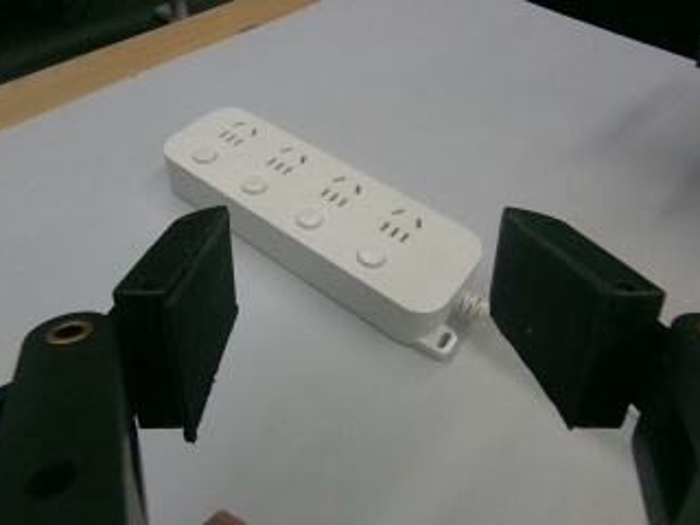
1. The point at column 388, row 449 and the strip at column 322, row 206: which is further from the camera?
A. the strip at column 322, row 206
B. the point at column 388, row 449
A
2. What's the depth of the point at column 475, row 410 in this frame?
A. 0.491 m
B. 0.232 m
B
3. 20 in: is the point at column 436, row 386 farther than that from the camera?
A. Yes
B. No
B
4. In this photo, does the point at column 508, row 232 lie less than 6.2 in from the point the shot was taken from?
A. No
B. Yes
B
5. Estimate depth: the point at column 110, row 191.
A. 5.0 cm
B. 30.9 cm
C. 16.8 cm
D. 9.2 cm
B
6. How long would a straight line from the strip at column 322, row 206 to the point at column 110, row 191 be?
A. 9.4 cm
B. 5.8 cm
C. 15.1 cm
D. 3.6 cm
C
